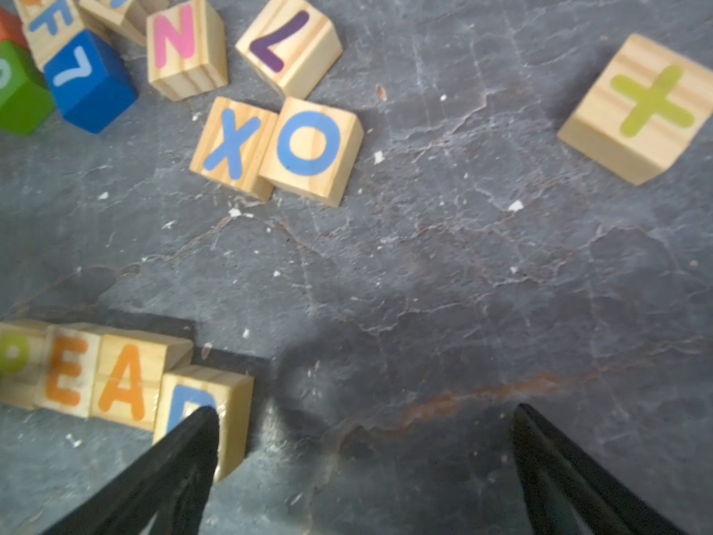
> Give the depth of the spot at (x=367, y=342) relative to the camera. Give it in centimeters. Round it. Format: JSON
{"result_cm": 11}
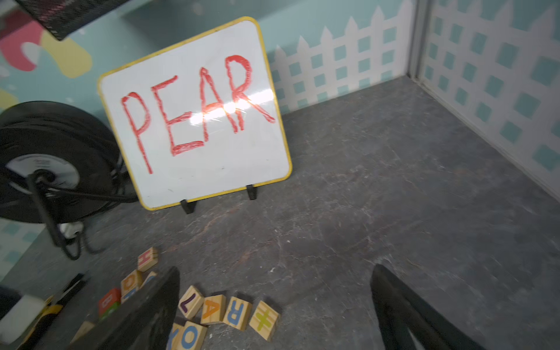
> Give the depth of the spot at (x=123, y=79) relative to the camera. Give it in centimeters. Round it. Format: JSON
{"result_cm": 39}
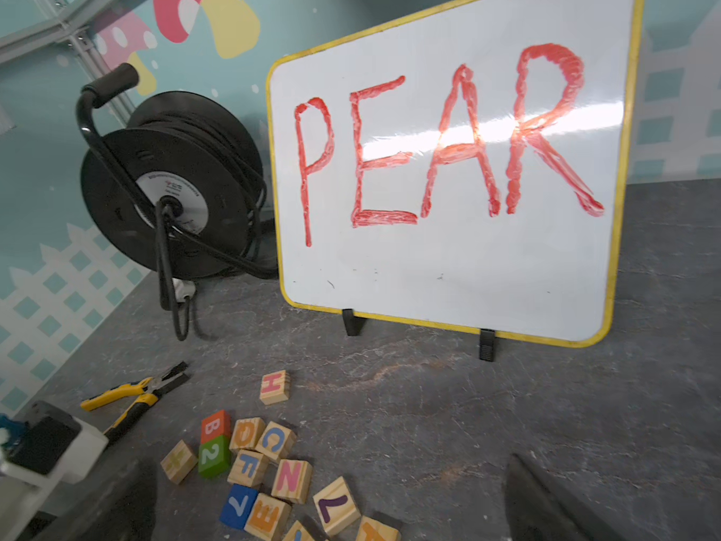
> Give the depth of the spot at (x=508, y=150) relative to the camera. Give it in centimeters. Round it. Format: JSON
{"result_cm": 33}
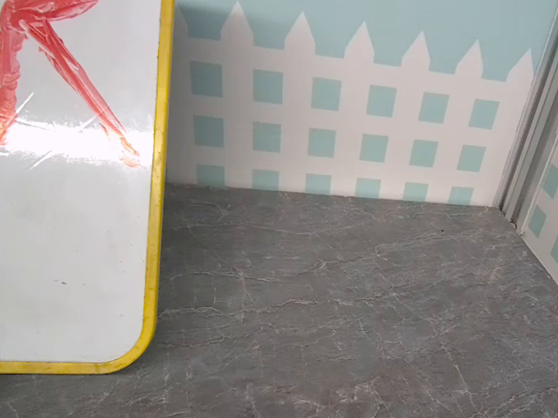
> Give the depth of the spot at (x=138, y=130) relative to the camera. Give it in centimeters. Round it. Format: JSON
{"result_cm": 26}
